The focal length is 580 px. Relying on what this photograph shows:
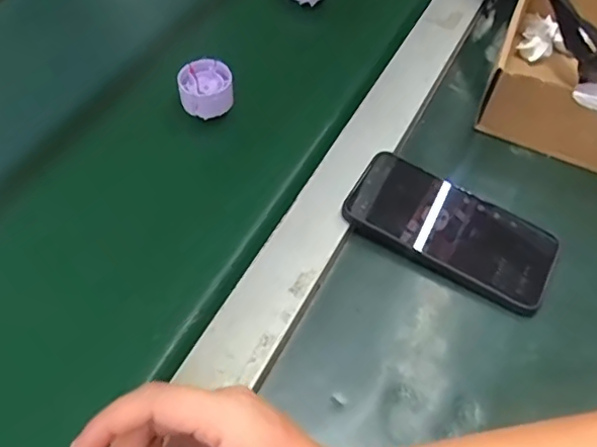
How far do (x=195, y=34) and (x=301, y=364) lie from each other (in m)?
0.37

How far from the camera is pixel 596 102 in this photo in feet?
1.39

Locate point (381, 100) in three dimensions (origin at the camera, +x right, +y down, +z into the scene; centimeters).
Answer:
(7.9, -11.6, 54.4)

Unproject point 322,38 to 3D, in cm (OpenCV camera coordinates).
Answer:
(2.6, -19.9, 62.1)

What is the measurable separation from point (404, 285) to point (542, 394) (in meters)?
0.12

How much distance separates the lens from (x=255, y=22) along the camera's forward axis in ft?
2.00

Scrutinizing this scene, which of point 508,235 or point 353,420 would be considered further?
point 508,235

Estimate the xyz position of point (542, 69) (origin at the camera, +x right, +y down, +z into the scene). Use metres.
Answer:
(0.243, -0.153, 0.574)

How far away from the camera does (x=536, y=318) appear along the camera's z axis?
42.2 centimetres

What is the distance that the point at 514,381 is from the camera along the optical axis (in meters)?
0.40

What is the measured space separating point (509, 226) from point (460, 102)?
0.14m

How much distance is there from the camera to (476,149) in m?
0.51

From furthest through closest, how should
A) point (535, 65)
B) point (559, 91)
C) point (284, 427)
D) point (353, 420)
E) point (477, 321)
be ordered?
point (535, 65) > point (559, 91) > point (477, 321) > point (353, 420) > point (284, 427)

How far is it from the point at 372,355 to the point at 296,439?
11.6 cm

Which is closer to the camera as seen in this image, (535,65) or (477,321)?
(477,321)

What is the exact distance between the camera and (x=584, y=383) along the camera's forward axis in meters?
0.40

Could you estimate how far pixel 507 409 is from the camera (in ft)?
1.26

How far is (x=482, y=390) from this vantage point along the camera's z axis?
1.290ft

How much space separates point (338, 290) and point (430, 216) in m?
0.09

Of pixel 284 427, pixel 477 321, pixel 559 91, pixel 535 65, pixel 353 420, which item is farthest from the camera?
pixel 535 65

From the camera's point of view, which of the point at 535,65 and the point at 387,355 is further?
the point at 535,65

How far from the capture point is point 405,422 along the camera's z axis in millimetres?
379

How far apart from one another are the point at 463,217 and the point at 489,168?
0.07m
